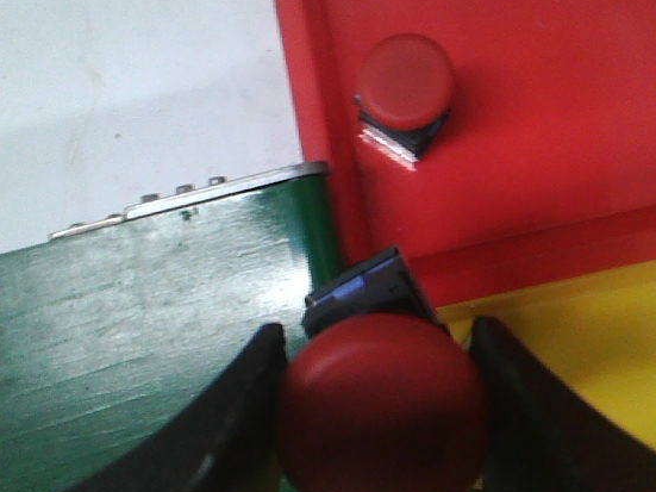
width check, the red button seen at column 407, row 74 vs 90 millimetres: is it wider Nope
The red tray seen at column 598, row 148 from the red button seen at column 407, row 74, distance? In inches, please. ~4.8 inches
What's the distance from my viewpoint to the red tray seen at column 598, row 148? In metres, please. About 0.298 metres.
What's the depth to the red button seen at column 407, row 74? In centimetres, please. 23.0 centimetres, roughly.
